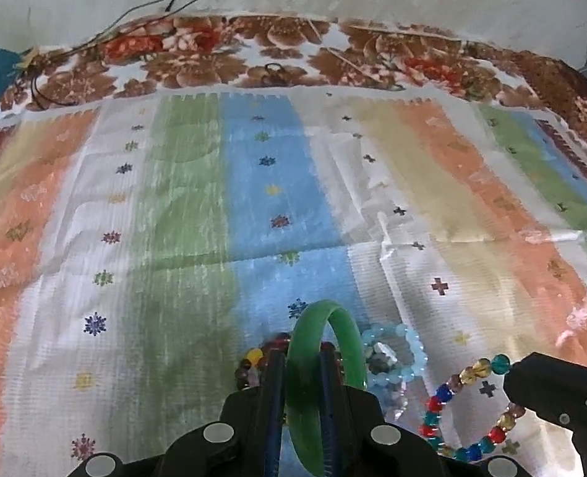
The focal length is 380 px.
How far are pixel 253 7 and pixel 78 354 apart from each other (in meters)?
0.857

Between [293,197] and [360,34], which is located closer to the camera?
[293,197]

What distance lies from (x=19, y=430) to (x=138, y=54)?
77.6cm

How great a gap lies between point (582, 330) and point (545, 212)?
0.728 feet

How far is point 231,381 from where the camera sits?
28.2 cm

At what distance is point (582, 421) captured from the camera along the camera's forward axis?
97mm

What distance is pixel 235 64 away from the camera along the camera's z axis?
0.729 metres

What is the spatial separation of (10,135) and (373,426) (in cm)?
74.4

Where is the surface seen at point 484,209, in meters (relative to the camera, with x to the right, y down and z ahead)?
(0.257, -0.043, 0.469)

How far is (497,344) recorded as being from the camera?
1.038 feet

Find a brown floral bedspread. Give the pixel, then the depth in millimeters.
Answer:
[294, 46], 790 millimeters

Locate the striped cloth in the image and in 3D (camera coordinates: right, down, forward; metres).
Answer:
(169, 232), at (-0.133, -0.008, 0.395)

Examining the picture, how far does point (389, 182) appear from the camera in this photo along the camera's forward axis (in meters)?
0.484

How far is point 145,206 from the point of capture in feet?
1.379

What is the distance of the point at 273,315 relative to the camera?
0.333 metres

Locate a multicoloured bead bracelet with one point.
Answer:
(464,411)

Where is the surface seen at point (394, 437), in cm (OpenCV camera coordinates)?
(2.2, 4.2, 7.1)

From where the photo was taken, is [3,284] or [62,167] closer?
[3,284]

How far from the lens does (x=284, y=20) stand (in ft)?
2.664

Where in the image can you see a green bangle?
(325, 349)

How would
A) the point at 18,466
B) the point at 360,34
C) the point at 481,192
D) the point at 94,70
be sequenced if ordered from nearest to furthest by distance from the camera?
the point at 18,466, the point at 481,192, the point at 94,70, the point at 360,34
